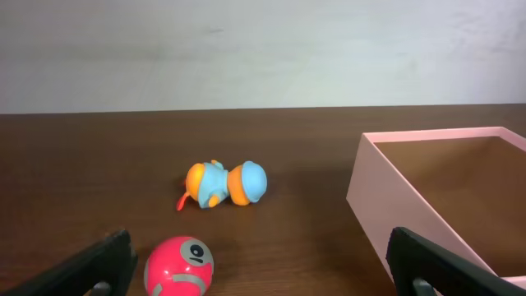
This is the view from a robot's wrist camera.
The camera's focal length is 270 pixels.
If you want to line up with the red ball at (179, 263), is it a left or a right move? Left.
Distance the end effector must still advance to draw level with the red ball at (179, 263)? 8.1 cm.
